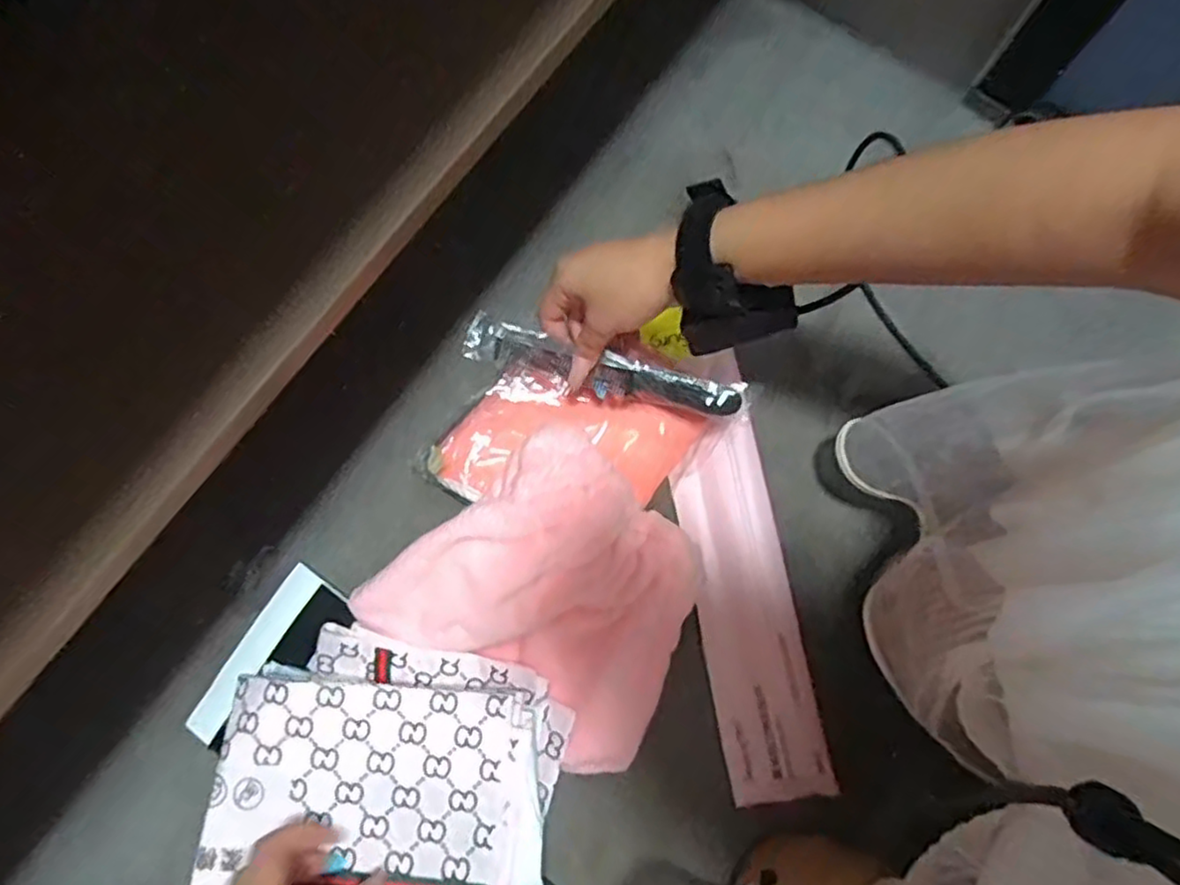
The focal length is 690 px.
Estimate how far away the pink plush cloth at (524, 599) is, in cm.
45.4
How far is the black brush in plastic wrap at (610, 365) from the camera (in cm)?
48.7
